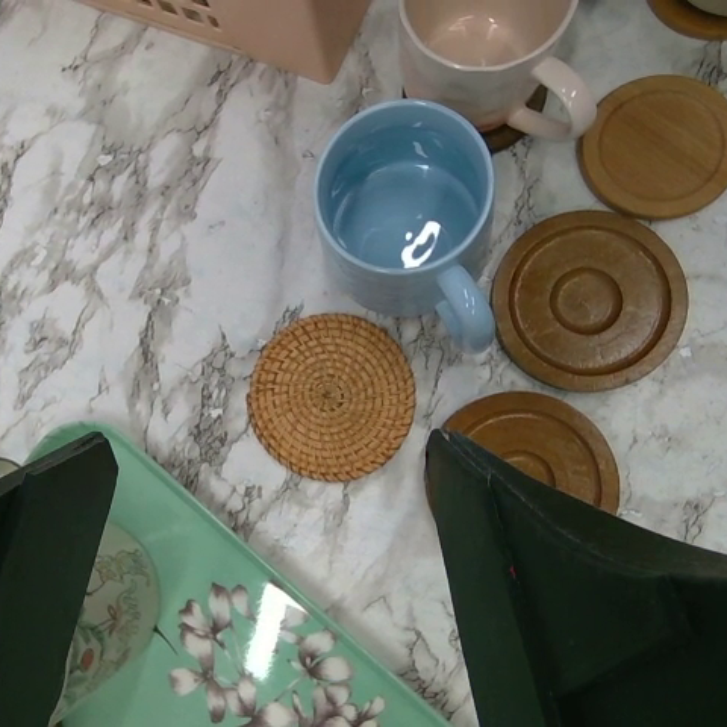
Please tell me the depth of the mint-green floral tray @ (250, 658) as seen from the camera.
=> 37.4 cm
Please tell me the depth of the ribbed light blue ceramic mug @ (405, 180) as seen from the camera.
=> 36.5 cm
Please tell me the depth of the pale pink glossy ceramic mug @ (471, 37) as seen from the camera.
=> 37.4 cm
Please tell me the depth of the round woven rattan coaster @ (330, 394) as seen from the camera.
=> 37.9 cm
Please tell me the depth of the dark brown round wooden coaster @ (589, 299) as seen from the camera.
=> 35.4 cm
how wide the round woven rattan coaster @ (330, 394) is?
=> 10.6 cm
